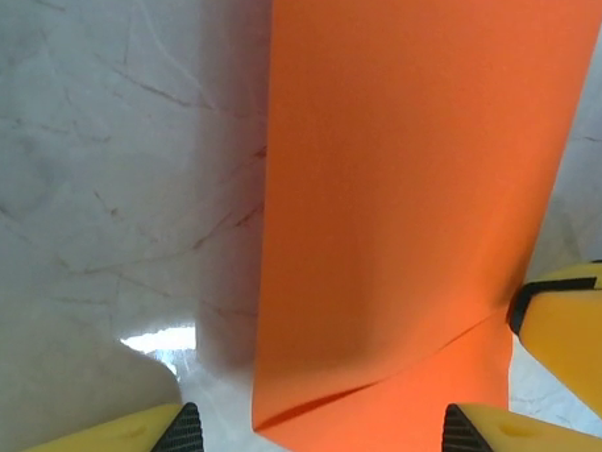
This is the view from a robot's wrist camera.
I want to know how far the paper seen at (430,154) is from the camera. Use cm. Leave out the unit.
10.9
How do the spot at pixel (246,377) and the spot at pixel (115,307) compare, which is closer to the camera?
spot at pixel (115,307)
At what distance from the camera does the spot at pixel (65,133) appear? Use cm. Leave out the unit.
7.0
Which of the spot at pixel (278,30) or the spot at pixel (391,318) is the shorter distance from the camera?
spot at pixel (278,30)
